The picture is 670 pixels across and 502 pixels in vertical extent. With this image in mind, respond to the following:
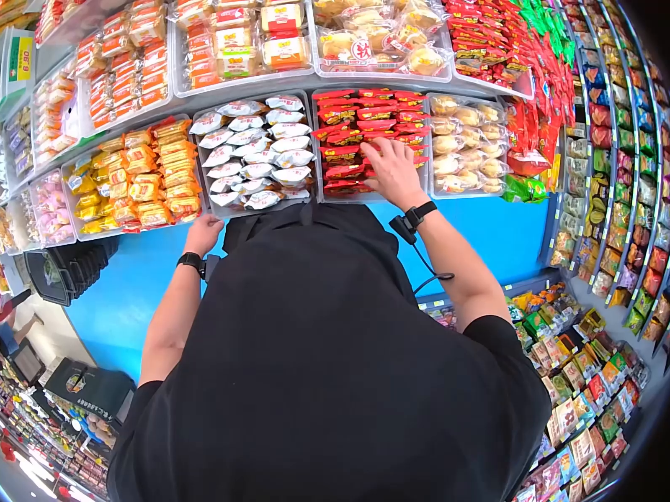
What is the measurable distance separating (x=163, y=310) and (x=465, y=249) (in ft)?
1.821

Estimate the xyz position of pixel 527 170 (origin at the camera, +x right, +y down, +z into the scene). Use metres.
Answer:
(0.632, -0.245, 0.627)

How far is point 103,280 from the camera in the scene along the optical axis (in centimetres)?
156.4

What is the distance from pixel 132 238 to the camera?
1442 mm

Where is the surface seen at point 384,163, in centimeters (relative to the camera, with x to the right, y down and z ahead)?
(10.6, -18.2, 51.0)

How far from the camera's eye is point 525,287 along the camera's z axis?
1995mm

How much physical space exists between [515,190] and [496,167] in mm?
107

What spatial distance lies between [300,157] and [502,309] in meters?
0.536

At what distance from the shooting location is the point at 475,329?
328 millimetres

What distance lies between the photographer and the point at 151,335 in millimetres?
341

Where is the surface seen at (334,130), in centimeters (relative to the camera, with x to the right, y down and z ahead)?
(0.5, -27.8, 55.1)

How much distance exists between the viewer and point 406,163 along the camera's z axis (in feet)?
1.682

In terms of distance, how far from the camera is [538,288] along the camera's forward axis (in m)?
1.967

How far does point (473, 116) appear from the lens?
0.568m

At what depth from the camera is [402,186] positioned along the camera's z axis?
19.88 inches

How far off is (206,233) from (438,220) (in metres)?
0.511
